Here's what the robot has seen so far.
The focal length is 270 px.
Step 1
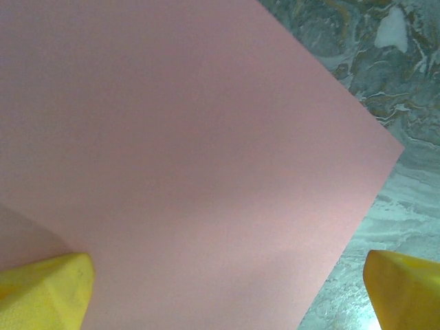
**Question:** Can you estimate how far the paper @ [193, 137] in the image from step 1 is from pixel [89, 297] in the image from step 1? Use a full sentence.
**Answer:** The 3D distance between pixel [89, 297] in the image from step 1 and the paper @ [193, 137] in the image from step 1 comes to 66 mm.

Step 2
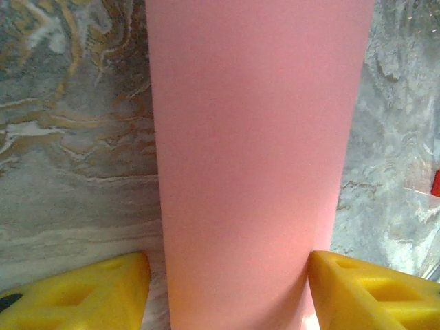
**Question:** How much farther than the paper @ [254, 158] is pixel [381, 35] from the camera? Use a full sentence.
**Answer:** The camera's distance to pixel [381, 35] is greater than its distance to the paper @ [254, 158] by 85 mm.

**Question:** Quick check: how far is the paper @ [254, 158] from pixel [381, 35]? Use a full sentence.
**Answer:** The distance separating the paper @ [254, 158] and pixel [381, 35] is roughly 140 mm.

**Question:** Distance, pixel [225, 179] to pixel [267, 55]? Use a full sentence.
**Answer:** The segment joining pixel [225, 179] and pixel [267, 55] has a length of 31 mm.

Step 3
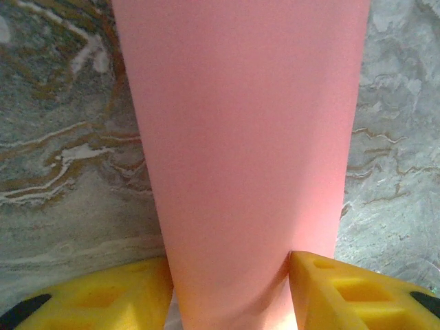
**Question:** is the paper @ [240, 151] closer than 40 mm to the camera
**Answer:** no

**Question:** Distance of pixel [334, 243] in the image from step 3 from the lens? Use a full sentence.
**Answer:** The camera sees pixel [334, 243] in the image from step 3 at a depth of 137 mm.

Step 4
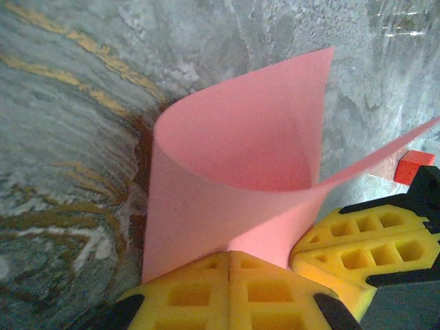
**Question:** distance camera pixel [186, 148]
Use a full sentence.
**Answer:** Relative to the camera, pixel [186, 148] sits at a depth of 65 mm.

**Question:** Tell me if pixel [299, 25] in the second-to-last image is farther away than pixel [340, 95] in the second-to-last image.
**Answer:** no

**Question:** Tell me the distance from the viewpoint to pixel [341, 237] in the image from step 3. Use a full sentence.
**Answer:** In camera coordinates, pixel [341, 237] in the image from step 3 has a depth of 143 mm.

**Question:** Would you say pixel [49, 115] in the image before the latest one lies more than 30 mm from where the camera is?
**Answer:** yes

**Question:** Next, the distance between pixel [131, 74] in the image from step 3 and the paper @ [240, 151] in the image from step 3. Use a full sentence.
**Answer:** The direct distance between pixel [131, 74] in the image from step 3 and the paper @ [240, 151] in the image from step 3 works out to 34 mm.

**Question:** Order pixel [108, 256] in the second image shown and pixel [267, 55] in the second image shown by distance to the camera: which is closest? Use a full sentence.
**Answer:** Of pixel [108, 256] in the second image shown and pixel [267, 55] in the second image shown, the one in front from the camera's view is pixel [267, 55] in the second image shown.

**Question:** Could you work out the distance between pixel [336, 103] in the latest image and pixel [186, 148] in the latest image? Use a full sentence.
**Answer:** The estimated distance from pixel [186, 148] in the latest image to pixel [336, 103] in the latest image is 96 mm.

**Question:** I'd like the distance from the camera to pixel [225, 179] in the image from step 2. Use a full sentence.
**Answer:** Pixel [225, 179] in the image from step 2 sits 70 mm from the camera.

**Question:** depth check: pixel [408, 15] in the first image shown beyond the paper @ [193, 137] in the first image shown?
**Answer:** yes

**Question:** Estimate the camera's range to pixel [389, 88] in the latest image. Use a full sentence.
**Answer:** The range from the camera to pixel [389, 88] in the latest image is 198 mm.

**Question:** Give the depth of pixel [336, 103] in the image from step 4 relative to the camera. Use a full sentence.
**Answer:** Pixel [336, 103] in the image from step 4 sits 131 mm from the camera.

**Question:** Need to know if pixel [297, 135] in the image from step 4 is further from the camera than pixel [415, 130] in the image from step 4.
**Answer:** no

